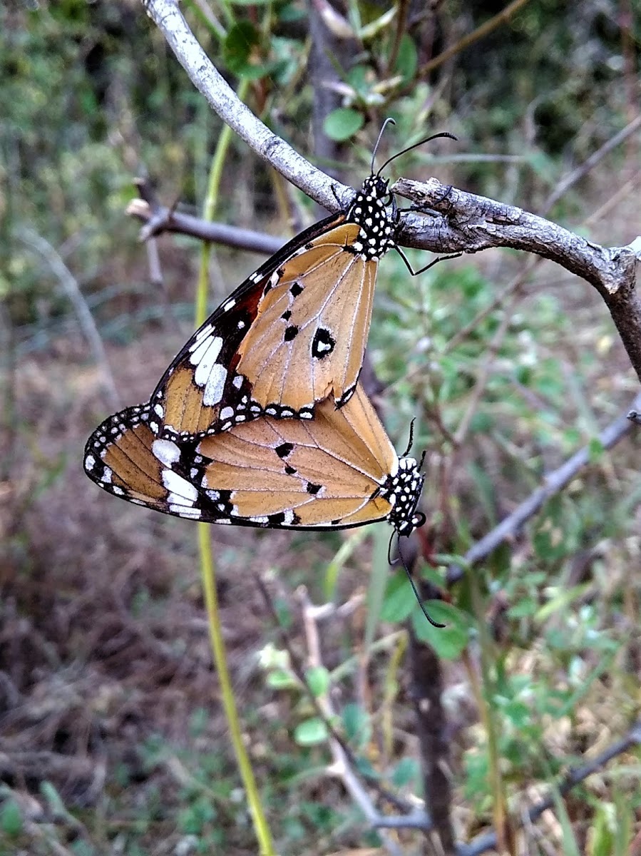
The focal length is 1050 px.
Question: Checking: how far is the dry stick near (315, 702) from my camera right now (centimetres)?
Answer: around 18.1 cm

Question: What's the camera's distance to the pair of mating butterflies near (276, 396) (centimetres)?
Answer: around 13.7 cm

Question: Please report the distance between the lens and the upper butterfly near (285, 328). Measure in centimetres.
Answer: around 13.3 cm

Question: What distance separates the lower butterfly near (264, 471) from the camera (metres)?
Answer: around 0.148 m

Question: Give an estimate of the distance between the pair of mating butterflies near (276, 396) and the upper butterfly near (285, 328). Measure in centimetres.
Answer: around 1.0 cm

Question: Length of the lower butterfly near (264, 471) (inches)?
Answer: around 1.9 in

